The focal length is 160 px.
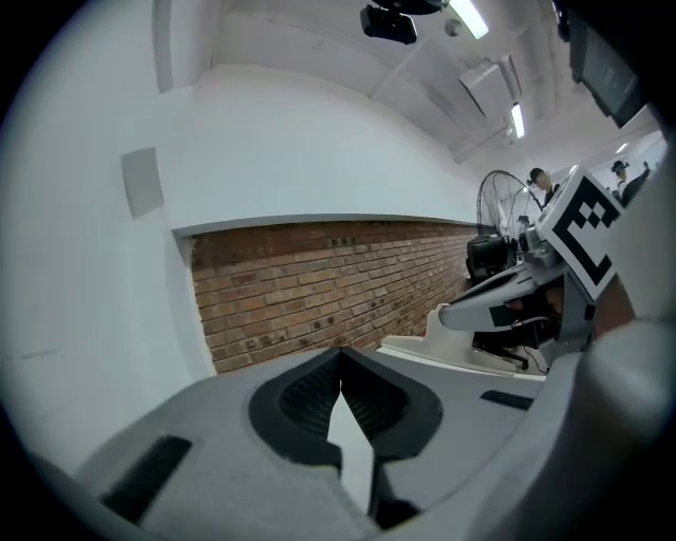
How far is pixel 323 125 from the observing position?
0.883 metres

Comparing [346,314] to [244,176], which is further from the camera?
[346,314]

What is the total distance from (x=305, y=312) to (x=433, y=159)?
2.461 meters

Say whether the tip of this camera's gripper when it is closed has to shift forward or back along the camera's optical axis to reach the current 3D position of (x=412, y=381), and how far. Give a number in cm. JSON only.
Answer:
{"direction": "back", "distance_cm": 5.2}

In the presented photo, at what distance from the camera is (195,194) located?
482mm

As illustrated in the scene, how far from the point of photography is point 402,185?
3.719 ft

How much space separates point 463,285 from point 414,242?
955mm

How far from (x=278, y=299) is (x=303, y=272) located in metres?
0.184

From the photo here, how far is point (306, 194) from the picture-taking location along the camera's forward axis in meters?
0.718

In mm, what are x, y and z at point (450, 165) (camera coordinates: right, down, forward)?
(1938, -1791, 2120)

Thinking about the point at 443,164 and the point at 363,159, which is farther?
the point at 443,164

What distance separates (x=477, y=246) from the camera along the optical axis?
65.0cm

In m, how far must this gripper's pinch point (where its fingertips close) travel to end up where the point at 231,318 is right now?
0.696

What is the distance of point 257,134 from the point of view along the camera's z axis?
644mm

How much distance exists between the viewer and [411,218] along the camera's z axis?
3.713ft

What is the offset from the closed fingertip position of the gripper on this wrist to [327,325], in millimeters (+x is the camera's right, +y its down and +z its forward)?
(-58, 238, 679)

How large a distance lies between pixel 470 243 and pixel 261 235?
3.514 ft

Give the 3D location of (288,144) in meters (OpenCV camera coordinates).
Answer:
(-0.268, -0.686, 0.723)

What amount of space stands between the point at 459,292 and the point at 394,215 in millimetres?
1249

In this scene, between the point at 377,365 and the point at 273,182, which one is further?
the point at 273,182

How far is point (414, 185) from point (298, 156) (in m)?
1.021

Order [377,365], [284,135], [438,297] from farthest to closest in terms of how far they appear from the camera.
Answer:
[438,297], [284,135], [377,365]

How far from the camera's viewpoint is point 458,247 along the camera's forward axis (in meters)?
1.710

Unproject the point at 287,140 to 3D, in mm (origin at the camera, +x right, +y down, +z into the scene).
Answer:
(-278, -720, 724)

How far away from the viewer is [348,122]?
1.025 metres

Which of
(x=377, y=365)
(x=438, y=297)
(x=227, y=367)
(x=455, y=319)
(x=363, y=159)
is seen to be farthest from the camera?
(x=438, y=297)

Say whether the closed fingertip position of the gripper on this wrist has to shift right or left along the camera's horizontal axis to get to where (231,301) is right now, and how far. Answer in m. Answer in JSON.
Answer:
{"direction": "left", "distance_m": 0.470}
